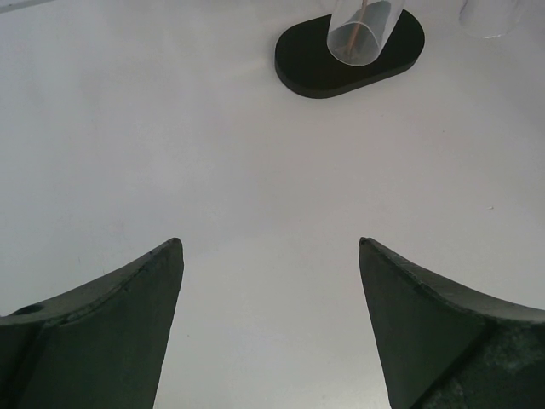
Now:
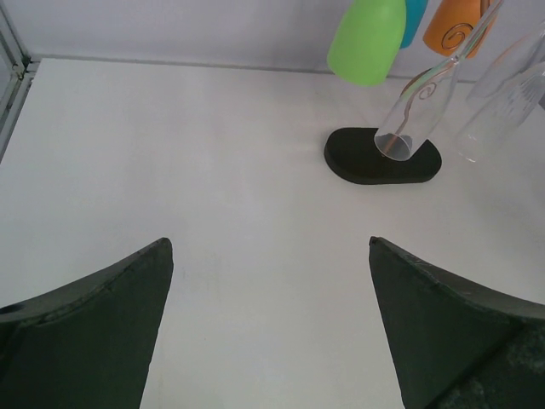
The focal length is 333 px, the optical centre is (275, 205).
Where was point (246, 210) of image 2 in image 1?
[195, 169]
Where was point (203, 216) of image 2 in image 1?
[148, 192]
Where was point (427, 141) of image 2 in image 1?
[403, 12]
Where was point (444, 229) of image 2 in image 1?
[435, 129]
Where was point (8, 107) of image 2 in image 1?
out of view
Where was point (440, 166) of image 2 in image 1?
[423, 44]
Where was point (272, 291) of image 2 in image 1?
[244, 259]
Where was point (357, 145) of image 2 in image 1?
[314, 45]
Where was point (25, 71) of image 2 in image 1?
out of view
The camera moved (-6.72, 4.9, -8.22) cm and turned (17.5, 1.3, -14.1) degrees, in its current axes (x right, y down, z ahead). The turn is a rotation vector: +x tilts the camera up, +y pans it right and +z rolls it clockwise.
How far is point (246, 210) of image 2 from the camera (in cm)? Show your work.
Same point in image 1: (195, 169)
Lens distortion: small
With the camera's turn undone = (195, 169) rotated by (-17.5, -1.3, 14.1) degrees = (185, 251)
Parallax in x = 185 - 246 = -61 px
Pixels from centre = 185 - 275 = -90 px
Depth = (focal length * move right - pixels from centre * move ahead) / parallax = (333 * (-6.72) - (-90) * (-8.22)) / (-61) = (-2237.76 - 739.8) / (-61) = -2977.56 / (-61) = 48.8 cm
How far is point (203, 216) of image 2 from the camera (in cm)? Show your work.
Same point in image 1: (148, 192)
Lens distortion: small
With the camera's turn undone = (148, 192) rotated by (-17.5, -1.3, 14.1) degrees = (131, 262)
Parallax in x = 131 - 203 = -72 px
Pixels from centre = 131 - 275 = -144 px
Depth = (focal length * move right - pixels from centre * move ahead) / parallax = (333 * (-6.72) - (-144) * (-8.22)) / (-72) = (-2237.76 - 1183.68) / (-72) = -3421.44 / (-72) = 47.5 cm
